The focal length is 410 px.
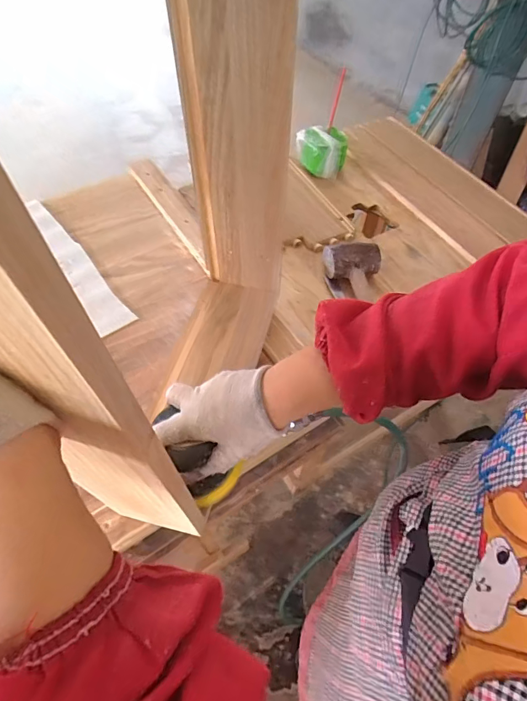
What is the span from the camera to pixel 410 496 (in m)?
0.381

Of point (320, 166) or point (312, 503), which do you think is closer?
point (320, 166)

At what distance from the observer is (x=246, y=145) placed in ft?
1.479

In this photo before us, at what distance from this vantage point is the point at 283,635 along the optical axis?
3.833ft

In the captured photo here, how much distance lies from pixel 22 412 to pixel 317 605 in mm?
674

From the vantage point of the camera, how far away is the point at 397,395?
1.167 feet

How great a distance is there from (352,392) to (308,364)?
0.049m

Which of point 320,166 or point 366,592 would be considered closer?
point 366,592

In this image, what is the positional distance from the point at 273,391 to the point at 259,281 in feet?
0.977

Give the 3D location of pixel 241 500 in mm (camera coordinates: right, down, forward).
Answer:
(-26, 190, 536)

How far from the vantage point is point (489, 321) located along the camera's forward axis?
30.9 centimetres

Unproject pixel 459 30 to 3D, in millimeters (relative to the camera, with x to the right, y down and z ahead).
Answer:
(1066, -1744, 2043)

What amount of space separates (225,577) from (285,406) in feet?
3.430

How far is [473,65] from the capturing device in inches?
76.38

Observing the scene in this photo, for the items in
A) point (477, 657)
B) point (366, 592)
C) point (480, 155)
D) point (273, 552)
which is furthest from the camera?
point (480, 155)

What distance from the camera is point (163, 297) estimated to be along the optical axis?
2.247 feet

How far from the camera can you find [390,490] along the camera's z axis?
0.440 metres

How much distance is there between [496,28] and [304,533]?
6.928 feet

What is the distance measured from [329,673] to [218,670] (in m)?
0.419

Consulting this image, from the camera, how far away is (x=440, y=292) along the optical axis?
1.081 ft

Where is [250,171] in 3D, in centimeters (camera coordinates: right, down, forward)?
(-1.5, -21.6, 47.6)

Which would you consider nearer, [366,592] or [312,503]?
[366,592]

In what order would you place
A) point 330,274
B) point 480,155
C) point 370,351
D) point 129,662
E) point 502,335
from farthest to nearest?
1. point 480,155
2. point 330,274
3. point 370,351
4. point 502,335
5. point 129,662
